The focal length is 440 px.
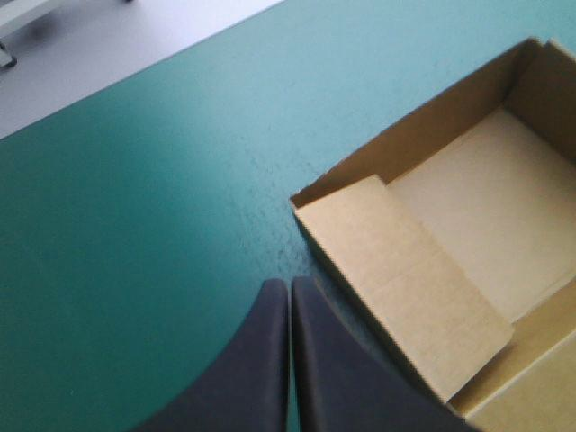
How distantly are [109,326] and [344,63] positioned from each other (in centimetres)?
40.5

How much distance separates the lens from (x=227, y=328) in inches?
17.59

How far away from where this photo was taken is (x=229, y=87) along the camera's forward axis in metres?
0.57

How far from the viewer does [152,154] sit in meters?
0.55

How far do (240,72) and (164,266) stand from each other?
26.4cm

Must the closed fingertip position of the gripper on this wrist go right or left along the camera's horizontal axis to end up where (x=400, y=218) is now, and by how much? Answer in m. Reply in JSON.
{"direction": "right", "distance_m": 0.110}

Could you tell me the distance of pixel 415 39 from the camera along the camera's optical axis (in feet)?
1.82

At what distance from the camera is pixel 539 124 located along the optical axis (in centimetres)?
46.9

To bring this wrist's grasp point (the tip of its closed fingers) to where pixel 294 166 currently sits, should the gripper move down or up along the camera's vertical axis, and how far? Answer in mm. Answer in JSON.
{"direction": "up", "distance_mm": 63}

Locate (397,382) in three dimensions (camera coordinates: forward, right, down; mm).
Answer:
(71, 18, 30)

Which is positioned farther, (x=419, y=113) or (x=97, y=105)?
(x=97, y=105)

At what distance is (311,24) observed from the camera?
1.933ft

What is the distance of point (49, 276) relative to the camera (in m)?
0.50

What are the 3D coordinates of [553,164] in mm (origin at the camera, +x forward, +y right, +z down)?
(463, 278, -31)

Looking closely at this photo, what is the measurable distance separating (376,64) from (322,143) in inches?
4.97

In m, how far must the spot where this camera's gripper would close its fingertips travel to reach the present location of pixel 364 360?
0.04

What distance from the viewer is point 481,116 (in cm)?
48.3

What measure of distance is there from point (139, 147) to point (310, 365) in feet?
1.70

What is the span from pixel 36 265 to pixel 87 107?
21.3 centimetres

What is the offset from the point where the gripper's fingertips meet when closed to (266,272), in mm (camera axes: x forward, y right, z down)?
(344, -20, 51)

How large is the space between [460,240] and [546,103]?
159 mm

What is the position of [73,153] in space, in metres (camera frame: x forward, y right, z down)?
(0.564, -0.265, -0.051)

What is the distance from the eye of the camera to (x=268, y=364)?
0.251 ft
